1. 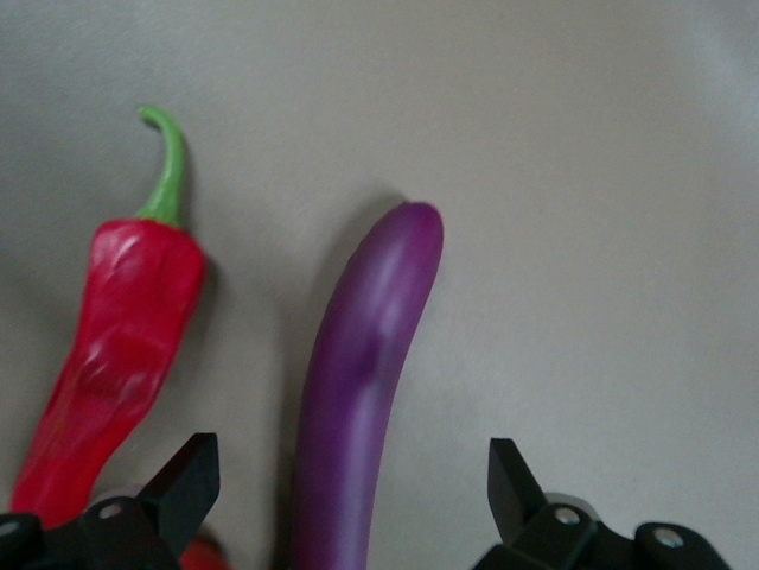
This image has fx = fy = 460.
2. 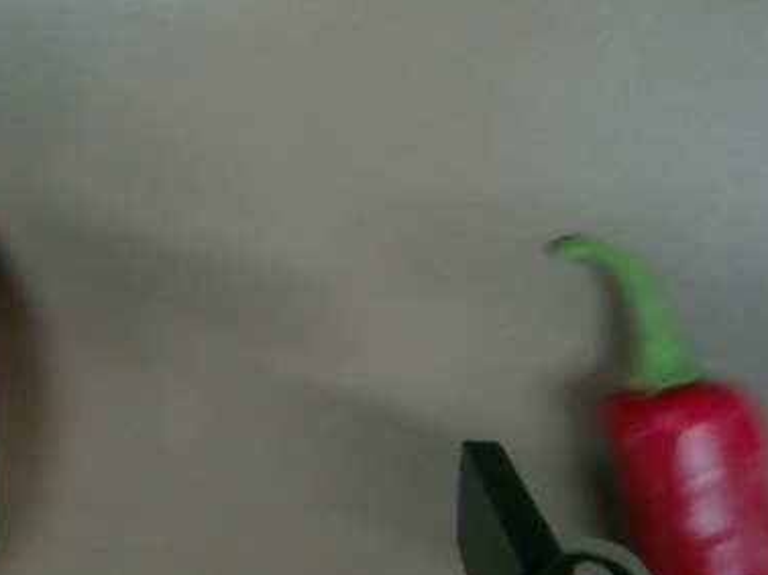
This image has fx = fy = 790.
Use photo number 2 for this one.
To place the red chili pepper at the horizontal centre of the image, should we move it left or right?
left
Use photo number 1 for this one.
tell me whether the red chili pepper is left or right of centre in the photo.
left
